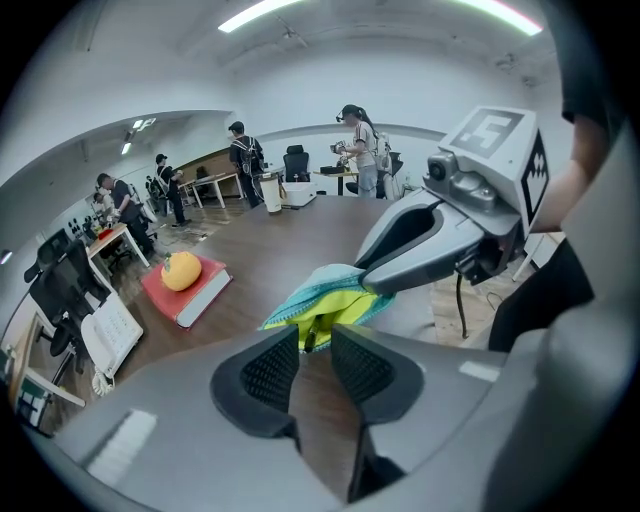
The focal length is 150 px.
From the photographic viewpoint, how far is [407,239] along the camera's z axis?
14.4 cm

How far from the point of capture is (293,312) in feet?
0.421

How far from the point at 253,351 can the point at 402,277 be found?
10.9cm

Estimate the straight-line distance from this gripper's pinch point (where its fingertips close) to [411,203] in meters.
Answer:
0.136

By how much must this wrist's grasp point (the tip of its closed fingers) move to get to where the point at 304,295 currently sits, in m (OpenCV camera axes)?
(-0.018, -0.016, 0.021)

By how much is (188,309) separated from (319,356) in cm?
28.6

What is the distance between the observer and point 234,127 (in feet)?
5.788

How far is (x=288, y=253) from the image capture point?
1.469 ft

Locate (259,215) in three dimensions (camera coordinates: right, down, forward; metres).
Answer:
(-0.284, -0.192, 0.722)

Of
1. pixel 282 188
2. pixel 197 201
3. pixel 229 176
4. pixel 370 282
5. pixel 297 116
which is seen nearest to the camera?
pixel 370 282

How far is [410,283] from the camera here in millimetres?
105

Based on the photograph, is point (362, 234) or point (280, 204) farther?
point (280, 204)

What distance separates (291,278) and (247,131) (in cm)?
382.9

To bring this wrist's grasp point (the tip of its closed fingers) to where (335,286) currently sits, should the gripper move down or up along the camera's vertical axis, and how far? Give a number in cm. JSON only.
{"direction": "up", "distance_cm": 2.3}

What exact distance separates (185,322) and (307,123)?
328.1 centimetres

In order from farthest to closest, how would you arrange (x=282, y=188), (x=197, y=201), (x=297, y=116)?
1. (x=197, y=201)
2. (x=297, y=116)
3. (x=282, y=188)

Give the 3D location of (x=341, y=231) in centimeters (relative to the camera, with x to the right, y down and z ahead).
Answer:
(9.2, -7.9, 53.3)

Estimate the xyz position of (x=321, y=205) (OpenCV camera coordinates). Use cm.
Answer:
(2.9, -25.2, 76.9)

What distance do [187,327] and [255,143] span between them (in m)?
2.703

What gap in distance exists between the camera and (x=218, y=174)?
3552 mm

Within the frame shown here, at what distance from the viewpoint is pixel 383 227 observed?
0.140 m

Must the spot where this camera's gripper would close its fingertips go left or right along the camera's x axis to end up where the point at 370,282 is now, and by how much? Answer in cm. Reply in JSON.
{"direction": "right", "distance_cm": 3.6}

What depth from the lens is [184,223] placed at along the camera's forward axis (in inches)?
117.66

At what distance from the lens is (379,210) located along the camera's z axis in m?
0.676

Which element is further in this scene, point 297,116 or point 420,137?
point 297,116

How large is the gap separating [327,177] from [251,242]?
9.081ft
